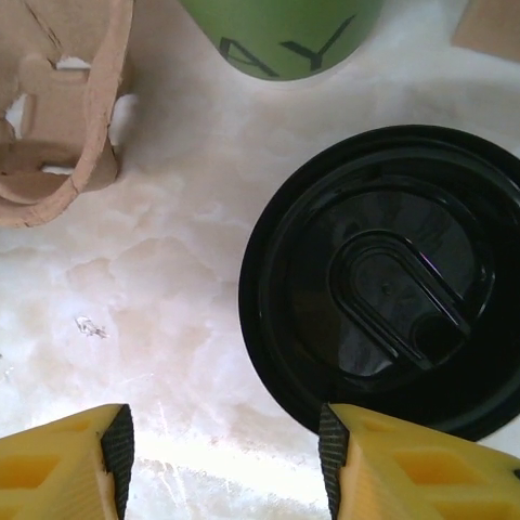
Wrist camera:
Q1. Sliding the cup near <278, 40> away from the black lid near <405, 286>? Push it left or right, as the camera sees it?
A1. left

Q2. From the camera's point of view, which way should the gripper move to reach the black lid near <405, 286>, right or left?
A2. right

